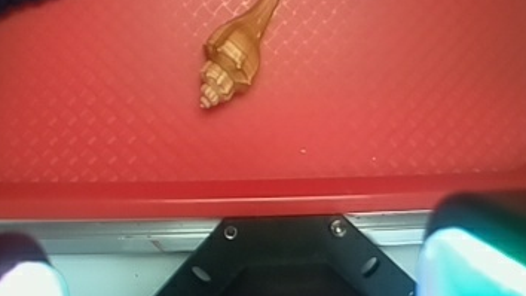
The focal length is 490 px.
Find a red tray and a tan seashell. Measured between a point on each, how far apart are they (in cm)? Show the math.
Red tray: pixel (241, 159), depth: about 28.1 cm
Tan seashell: pixel (238, 48), depth: about 26.2 cm
Difference across the image: about 6.2 cm
Depth difference = 28.1 - 26.2 = 1.9 cm
Total distance = sqrt(difference across the image^2 + depth difference^2) = sqrt(6.2^2 + 1.9^2) = 6.5 cm
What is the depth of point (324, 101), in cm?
28.4
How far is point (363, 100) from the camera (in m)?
0.284
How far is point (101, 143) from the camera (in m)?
0.280
